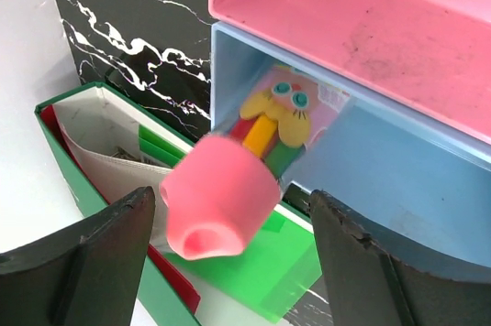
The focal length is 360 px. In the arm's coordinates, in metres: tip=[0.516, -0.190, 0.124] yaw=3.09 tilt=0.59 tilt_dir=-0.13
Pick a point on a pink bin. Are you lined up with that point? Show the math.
Pink bin: pixel (383, 4)
Spot straight below the gripper: (232, 190)
Offset right in the picture ≈ 0.018 m
Offset up in the picture ≈ 0.052 m
Picture right, in the arm's axes = (cos(yaw), sin(yaw)) = (cos(3.09), sin(3.09)) = (-0.999, 0.052)
Picture up, in the arm's axes = (-sin(yaw), cos(yaw)) = (-0.052, -0.999)
Move = offset right × picture right + offset up × picture up = 0.018 × (-0.999, 0.052) + 0.052 × (-0.052, -0.999) = (-0.021, -0.051) m
Target = tip + move = (0.516, -0.190) + (-0.021, -0.051) = (0.495, -0.241) m
Length of the move = √((-0.021)² + (-0.051)²) = 0.055 m
Lined up (within 0.02 m)? 0.055 ≥ 0.02, so no
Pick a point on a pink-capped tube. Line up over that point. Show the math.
Pink-capped tube: pixel (218, 208)
Spot straight below the gripper: (232, 190)
Offset right in the picture ≈ 0.007 m, after correcting for the viewing angle (in raw pixels, the point is left of the landing spot)
Offset up in the picture ≈ 0.016 m, after correcting for the viewing angle (in raw pixels, the point is below the landing spot)
Picture right, in the arm's axes = (cos(yaw), sin(yaw)) = (cos(3.09), sin(3.09)) = (-0.999, 0.052)
Picture up, in the arm's axes = (-sin(yaw), cos(yaw)) = (-0.052, -0.999)
Move = offset right × picture right + offset up × picture up = 0.007 × (-0.999, 0.052) + 0.016 × (-0.052, -0.999) = (-0.008, -0.016) m
Target = tip + move = (0.516, -0.190) + (-0.008, -0.016) = (0.508, -0.206) m
Length of the move = √((-0.008)² + (-0.016)²) = 0.018 m
Lined up before moving (within 0.02 m)? 0.018 < 0.02, so yes
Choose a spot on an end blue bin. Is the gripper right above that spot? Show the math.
End blue bin: pixel (419, 179)
Spot straight below the gripper: (232, 190)
Offset right in the picture ≈ 0.067 m
Offset up in the picture ≈ -0.029 m, after correcting for the viewing angle (in raw pixels, the point is above the landing spot)
Picture right, in the arm's axes = (cos(yaw), sin(yaw)) = (cos(3.09), sin(3.09)) = (-0.999, 0.052)
Picture up, in the arm's axes = (-sin(yaw), cos(yaw)) = (-0.052, -0.999)
Move = offset right × picture right + offset up × picture up = 0.067 × (-0.999, 0.052) + (-0.029) × (-0.052, -0.999) = (-0.065, 0.032) m
Target = tip + move = (0.516, -0.190) + (-0.065, 0.032) = (0.451, -0.158) m
Length of the move = √((-0.065)² + 0.032²) = 0.072 m
Lined up (within 0.02 m)? 0.072 ≥ 0.02, so no
